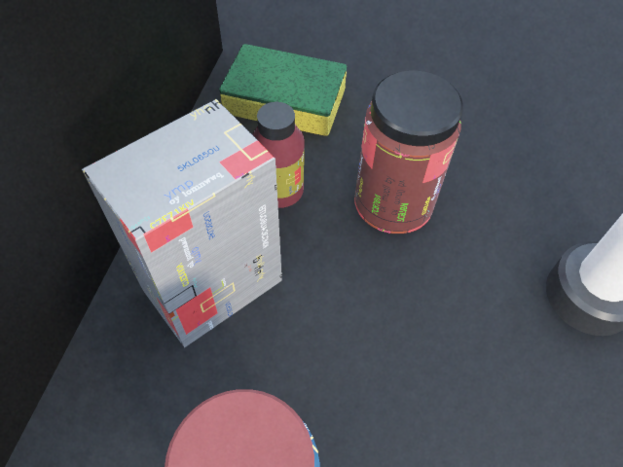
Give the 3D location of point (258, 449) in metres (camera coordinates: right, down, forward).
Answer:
(-0.025, 0.102, 0.267)

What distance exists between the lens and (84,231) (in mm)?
425

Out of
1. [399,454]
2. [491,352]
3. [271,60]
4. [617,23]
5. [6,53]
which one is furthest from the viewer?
[617,23]

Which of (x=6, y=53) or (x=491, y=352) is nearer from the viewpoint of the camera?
(x=6, y=53)

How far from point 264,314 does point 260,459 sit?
0.20m

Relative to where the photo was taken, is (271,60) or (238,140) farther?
(271,60)

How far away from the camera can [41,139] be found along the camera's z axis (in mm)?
350

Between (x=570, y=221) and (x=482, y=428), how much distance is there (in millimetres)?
214

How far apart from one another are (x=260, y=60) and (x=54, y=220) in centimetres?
27.9

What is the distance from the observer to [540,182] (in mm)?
536

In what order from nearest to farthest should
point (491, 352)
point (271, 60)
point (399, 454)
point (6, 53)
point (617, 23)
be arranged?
point (6, 53) < point (399, 454) < point (491, 352) < point (271, 60) < point (617, 23)

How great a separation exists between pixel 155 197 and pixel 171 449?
0.14m

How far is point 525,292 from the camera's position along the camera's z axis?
473 millimetres

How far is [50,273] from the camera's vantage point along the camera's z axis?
393 millimetres

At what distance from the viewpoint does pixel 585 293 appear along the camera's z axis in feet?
1.42

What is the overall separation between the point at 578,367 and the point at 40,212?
1.330 ft

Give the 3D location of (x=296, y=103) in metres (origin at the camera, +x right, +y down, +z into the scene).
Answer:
(-0.014, -0.124, 0.541)

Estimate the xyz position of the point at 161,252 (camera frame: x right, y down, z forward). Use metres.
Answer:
(-0.088, 0.011, 0.332)

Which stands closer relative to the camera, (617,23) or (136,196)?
(136,196)

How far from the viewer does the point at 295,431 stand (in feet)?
0.89

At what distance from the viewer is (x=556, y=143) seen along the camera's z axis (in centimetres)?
56.4

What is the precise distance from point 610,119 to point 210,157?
17.57 inches

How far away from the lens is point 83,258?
1.419 ft
